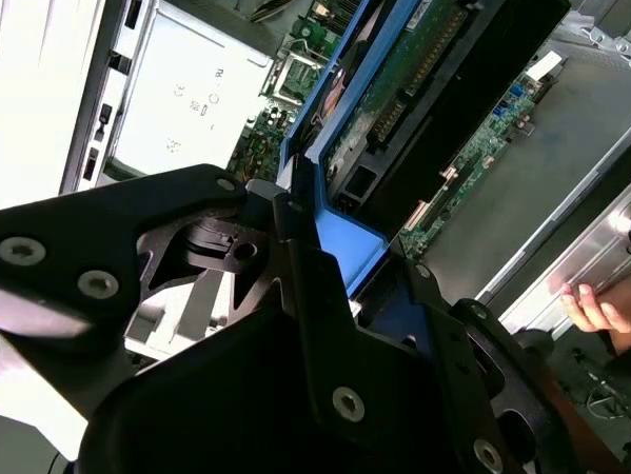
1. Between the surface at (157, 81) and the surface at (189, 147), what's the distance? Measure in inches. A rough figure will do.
2
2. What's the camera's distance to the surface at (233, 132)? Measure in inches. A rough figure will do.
11
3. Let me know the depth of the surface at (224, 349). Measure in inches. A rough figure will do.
3
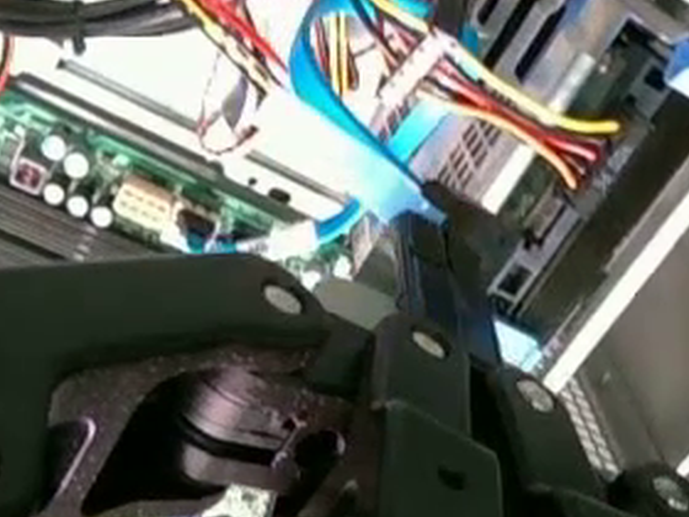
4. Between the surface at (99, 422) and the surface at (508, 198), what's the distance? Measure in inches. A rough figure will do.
6
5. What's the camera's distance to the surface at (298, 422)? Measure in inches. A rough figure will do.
5
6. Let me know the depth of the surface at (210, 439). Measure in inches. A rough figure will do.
4
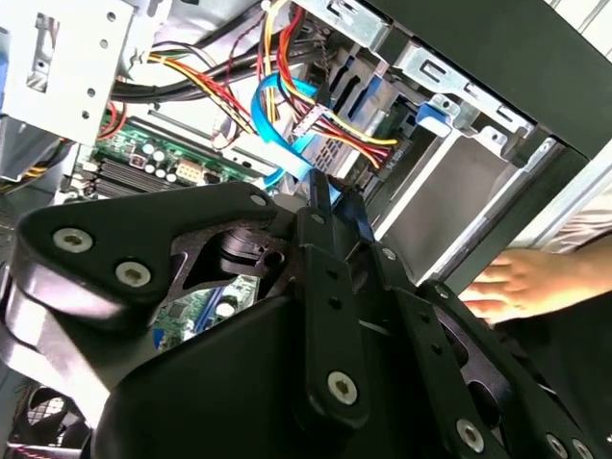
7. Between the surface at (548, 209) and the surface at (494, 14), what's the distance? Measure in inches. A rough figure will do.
15
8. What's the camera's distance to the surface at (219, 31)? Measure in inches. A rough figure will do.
11
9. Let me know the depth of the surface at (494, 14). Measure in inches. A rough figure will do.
6
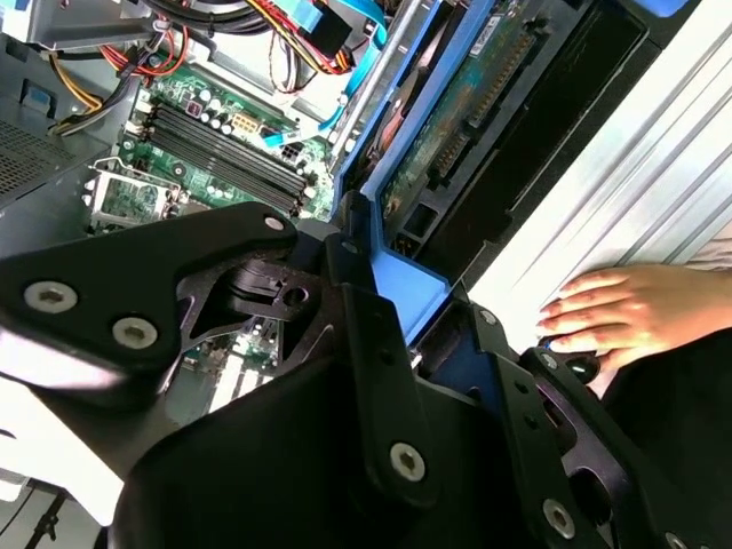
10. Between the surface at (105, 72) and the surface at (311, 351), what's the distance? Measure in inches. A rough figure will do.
14
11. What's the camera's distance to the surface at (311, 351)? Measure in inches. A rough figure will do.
4
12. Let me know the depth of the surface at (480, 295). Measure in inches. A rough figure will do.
18
